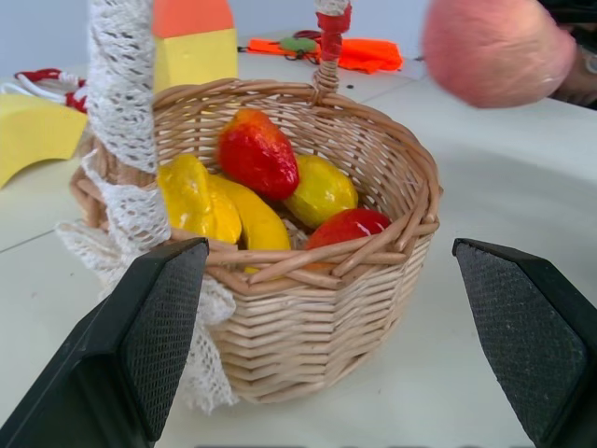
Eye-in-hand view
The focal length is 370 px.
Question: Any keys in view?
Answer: no

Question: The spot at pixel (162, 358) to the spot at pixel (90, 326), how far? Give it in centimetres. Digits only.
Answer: 1.6

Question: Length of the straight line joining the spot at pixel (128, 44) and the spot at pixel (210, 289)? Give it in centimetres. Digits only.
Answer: 7.8

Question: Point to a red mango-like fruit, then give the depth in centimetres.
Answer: (256, 154), 25.5 cm

